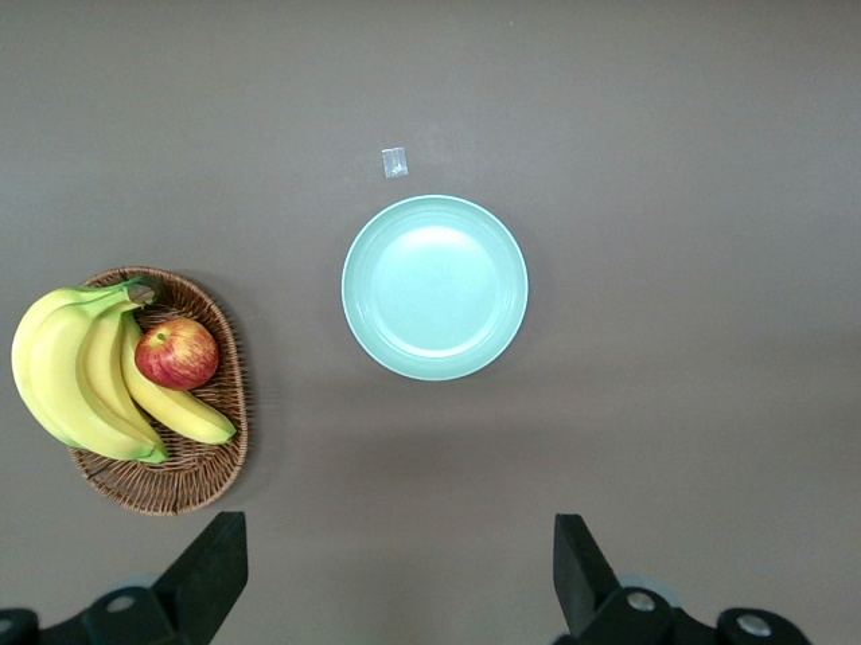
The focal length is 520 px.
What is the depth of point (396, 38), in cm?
54.1
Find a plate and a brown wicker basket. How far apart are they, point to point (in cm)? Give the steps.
Plate: pixel (435, 282), depth ≈ 57.1 cm
Brown wicker basket: pixel (198, 470), depth ≈ 59.7 cm
Gap across the image ≈ 34.6 cm
Depth gap = 59.7 - 57.1 = 2.6 cm
Total distance = sqrt(gap across the image^2 + depth gap^2) = sqrt(34.6^2 + 2.6^2) = 34.7 cm
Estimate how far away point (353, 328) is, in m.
0.556
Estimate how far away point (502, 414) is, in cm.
59.4
